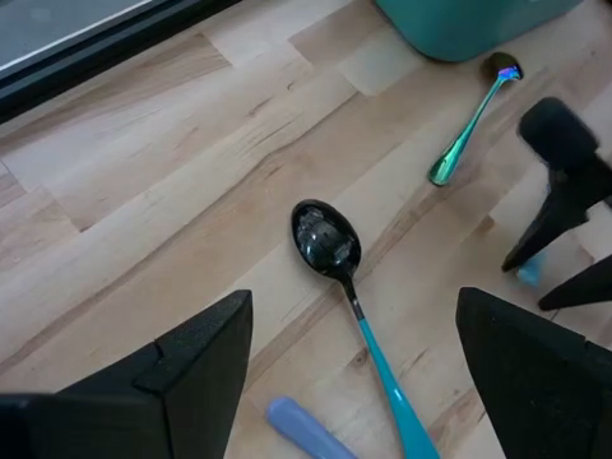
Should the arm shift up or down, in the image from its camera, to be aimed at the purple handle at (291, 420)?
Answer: down
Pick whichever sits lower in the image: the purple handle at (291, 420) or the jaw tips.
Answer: The purple handle at (291, 420).
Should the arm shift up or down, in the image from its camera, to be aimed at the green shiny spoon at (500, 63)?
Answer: up
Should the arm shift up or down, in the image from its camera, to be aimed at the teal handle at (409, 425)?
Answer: down
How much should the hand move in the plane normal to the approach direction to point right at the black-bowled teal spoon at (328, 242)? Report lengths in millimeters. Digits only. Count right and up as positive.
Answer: [-4, -45]
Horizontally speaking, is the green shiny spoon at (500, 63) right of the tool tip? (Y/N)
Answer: Y.
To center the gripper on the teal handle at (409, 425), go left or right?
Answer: right
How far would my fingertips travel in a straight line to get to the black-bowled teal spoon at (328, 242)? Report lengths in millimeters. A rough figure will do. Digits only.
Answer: 168
